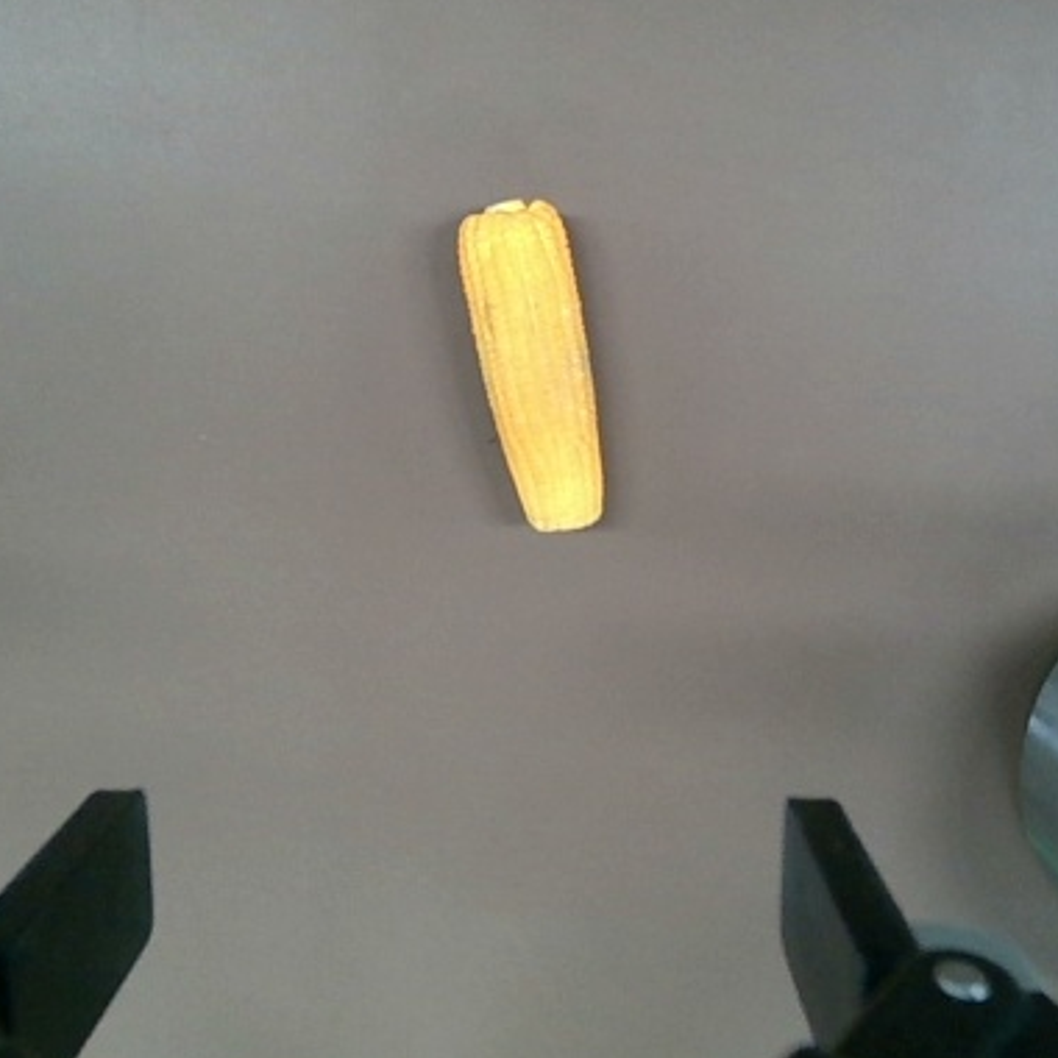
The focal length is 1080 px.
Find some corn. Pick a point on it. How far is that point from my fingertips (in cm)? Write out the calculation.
Where the fingertips would meet: pixel (476, 822), depth ≈ 16.4 cm
Corn: pixel (519, 279), depth ≈ 47.5 cm
Forward = object depth - fingertip depth = 47.5 - 16.4 = 31.1 cm
Right of the fingertips ≈ -0.2 cm
Down from the fingertips ≈ -12.6 cm
Straight-line distance = √(forward² + right² + down²) = √(31.1² + (-0.2)² + (-12.6)²) = 33.6 cm
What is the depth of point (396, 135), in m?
0.506
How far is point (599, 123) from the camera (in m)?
0.507
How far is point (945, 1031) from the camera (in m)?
0.097
